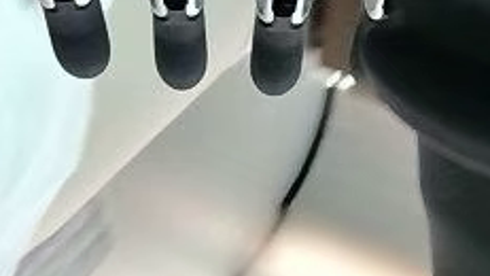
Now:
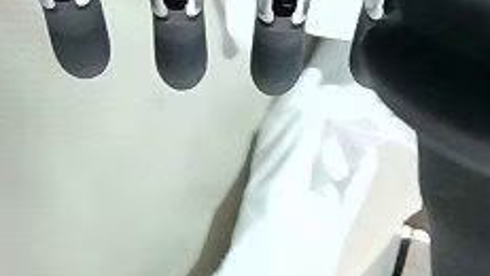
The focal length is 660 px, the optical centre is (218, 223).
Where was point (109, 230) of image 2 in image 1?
out of view
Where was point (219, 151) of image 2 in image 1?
out of view
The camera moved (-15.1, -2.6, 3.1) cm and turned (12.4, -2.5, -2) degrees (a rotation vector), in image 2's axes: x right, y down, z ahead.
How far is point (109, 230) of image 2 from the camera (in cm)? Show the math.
In image 1: out of view, so can't triangulate
Depth by eye ≈ 31.3 cm
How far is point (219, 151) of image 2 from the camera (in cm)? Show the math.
In image 1: out of view, so can't triangulate
Depth by eye ≈ 33.5 cm
